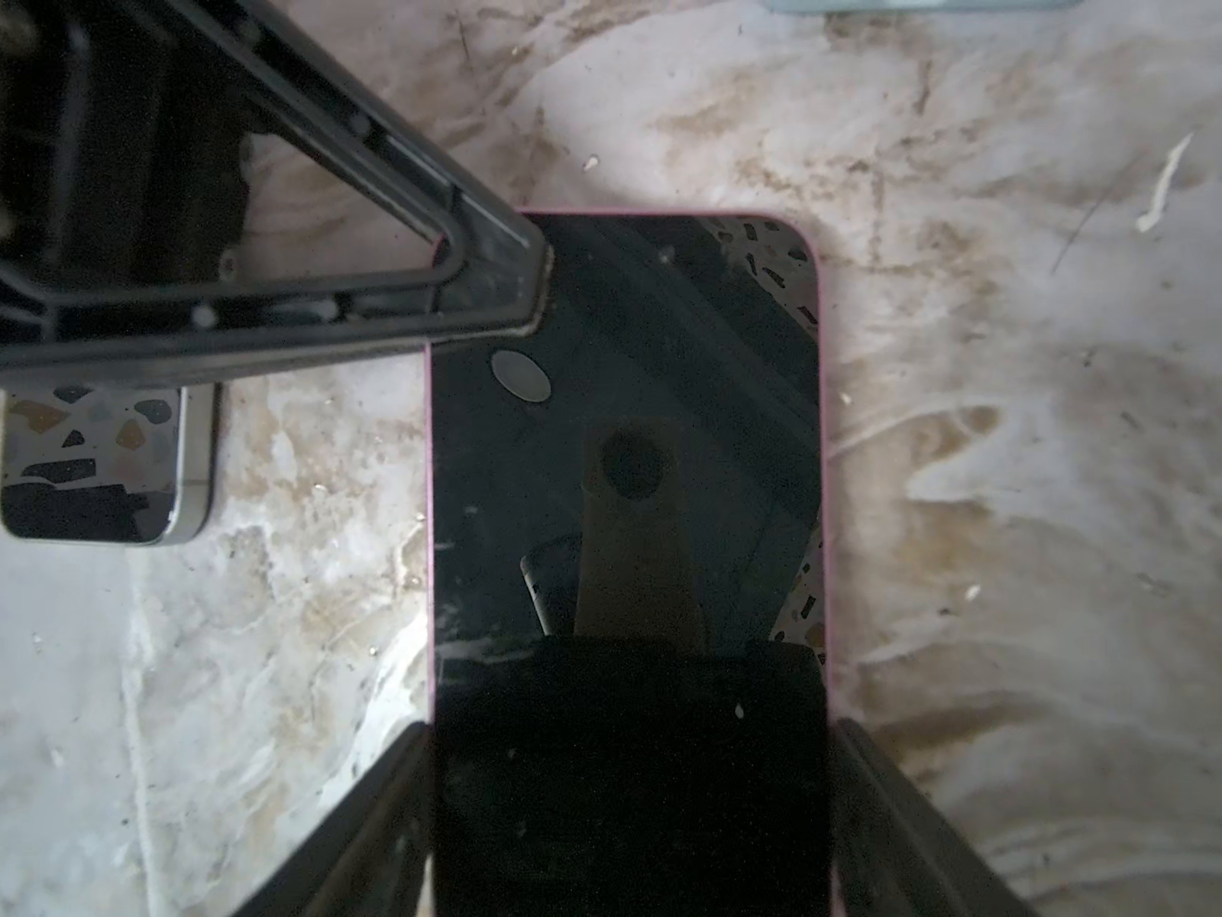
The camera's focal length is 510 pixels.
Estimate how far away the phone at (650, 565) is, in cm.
9.8
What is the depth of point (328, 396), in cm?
13.2
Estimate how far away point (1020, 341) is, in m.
0.096
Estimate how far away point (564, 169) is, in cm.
12.1
